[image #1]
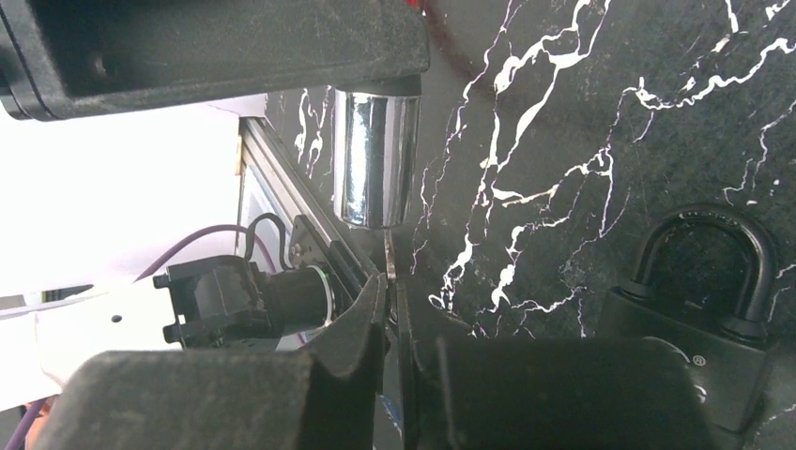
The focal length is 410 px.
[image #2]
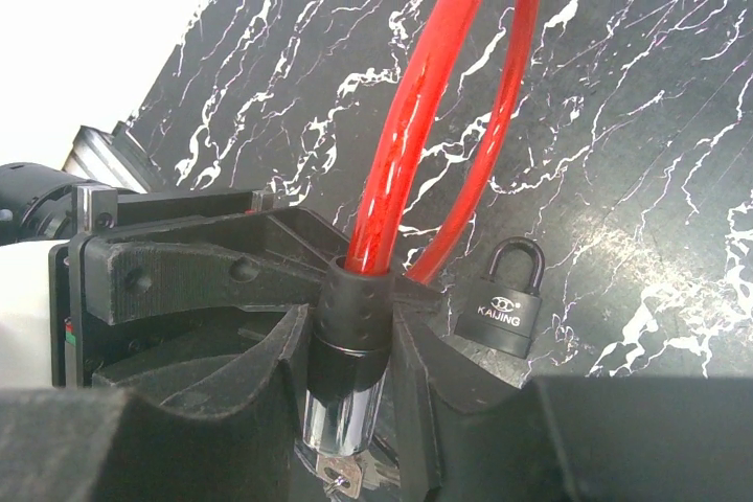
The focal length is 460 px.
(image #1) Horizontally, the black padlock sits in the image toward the right.
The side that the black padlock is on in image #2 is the right.
